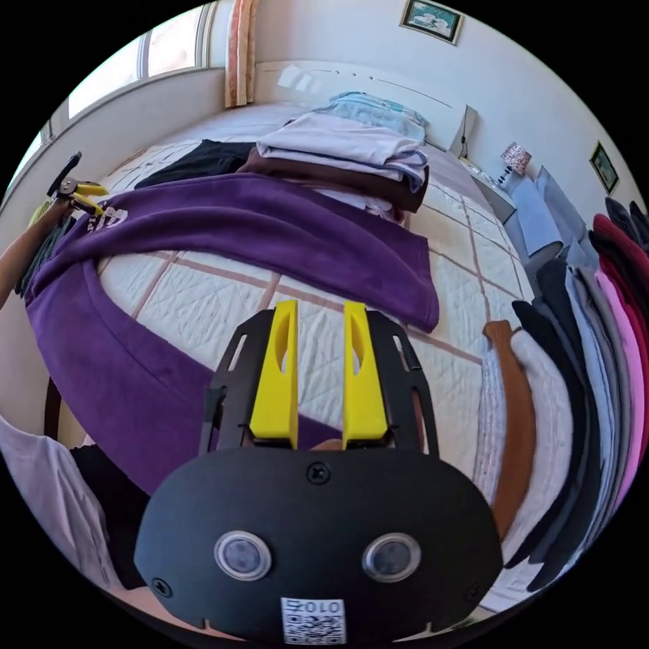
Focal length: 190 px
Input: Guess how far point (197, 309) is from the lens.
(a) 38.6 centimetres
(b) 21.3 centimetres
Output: b
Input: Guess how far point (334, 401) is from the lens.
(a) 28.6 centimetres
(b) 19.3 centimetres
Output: b
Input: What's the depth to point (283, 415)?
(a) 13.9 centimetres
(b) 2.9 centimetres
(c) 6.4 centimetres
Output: c
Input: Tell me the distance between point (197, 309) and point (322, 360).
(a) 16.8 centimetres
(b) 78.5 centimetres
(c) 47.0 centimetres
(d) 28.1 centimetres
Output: a
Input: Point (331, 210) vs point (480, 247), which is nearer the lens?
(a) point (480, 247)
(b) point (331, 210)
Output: b
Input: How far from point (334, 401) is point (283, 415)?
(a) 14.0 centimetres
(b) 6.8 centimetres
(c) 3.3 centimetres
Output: a
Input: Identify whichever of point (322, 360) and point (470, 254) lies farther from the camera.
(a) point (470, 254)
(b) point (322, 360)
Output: a
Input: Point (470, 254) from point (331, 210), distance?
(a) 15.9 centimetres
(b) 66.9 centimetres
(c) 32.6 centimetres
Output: c
